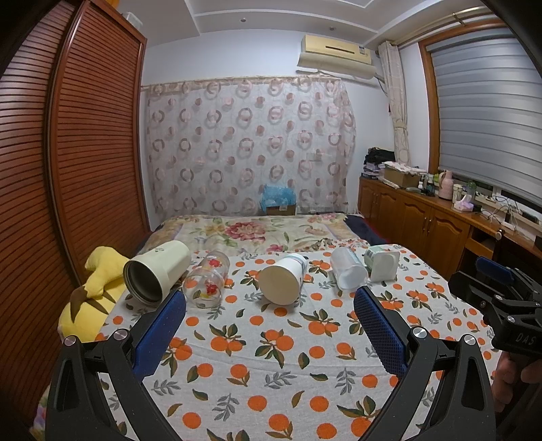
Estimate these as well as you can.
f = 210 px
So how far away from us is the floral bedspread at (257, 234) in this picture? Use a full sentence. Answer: Measured from the camera, the floral bedspread at (257, 234) is 128 cm away.
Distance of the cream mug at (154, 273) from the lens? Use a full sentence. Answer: The scene depth at the cream mug at (154, 273) is 28 cm.
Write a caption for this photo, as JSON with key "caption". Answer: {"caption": "Cup-like objects lying on a floral bedspread in a bedroom, with black gripper fingers in front"}
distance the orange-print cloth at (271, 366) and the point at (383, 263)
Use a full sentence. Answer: The distance separating the orange-print cloth at (271, 366) and the point at (383, 263) is roughly 28 cm.
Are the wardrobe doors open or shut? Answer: Shut
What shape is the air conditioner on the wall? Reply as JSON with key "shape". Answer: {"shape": "rectangular"}
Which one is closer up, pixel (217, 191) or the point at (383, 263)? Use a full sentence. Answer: Comparing how far pixel (217, 191) and the point at (383, 263) are from the camera, the nearer is the point at (383, 263).
